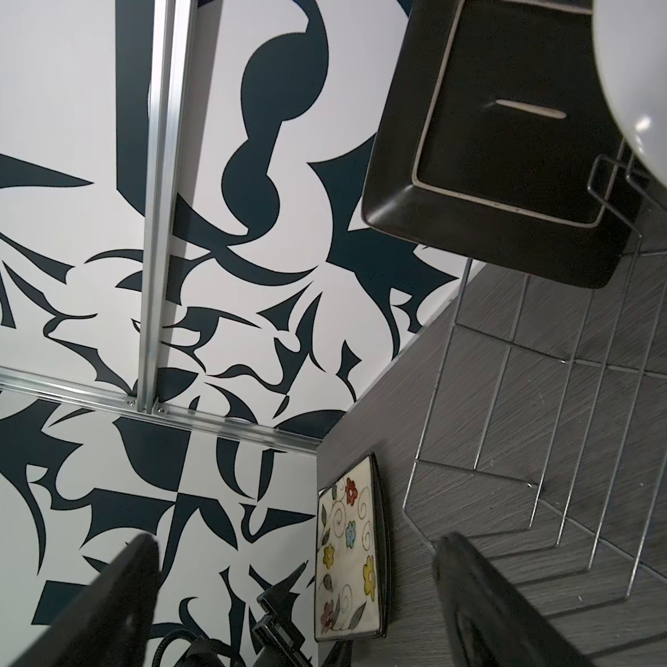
[request] Is the black square plate seen at (499, 145) left or right of the gripper, and by how much?
[reply] 15.3 centimeters to the right
[request] Please tell me the depth of the black square plate seen at (499, 145) as seen from the camera.
[reply] 27.8 centimeters
[request] Up-down offset from the TCP line to the black square plate seen at (499, 145), per the wrist camera?
[reply] 8.3 centimeters up
